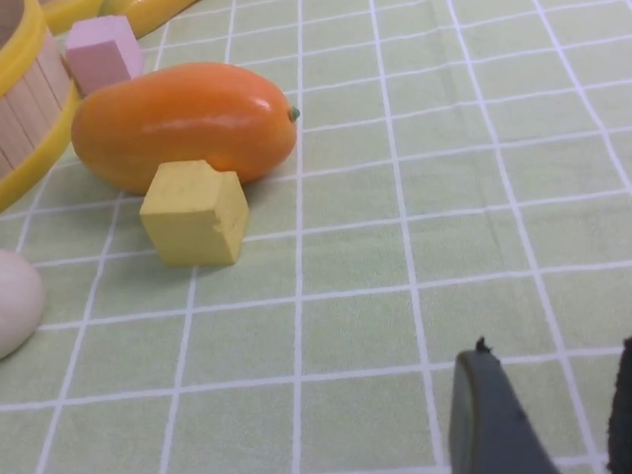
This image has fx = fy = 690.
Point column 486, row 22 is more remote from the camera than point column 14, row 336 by 13.1 cm.
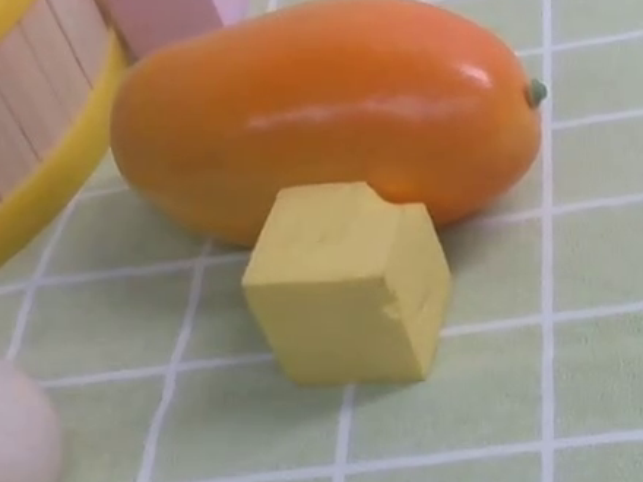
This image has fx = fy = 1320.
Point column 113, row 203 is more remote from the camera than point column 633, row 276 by 8.8 cm.
